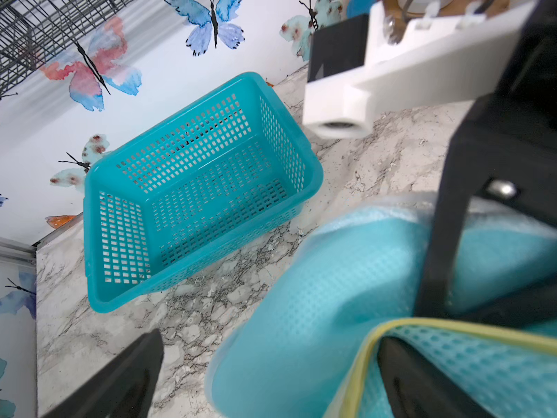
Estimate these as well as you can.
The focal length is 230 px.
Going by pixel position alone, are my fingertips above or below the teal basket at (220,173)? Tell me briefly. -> In the photo, the fingertips are below the teal basket at (220,173).
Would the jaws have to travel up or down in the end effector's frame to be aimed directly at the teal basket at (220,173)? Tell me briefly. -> The gripper should go down.
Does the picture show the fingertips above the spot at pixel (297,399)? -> Yes.
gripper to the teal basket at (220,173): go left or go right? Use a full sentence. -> Aligning the TCP with the teal basket at (220,173) requires a shift to the left.
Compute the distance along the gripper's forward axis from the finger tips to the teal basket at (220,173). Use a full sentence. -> Measured along the approach axis, the fingertips are short of the teal basket at (220,173) by 39.3 centimetres.
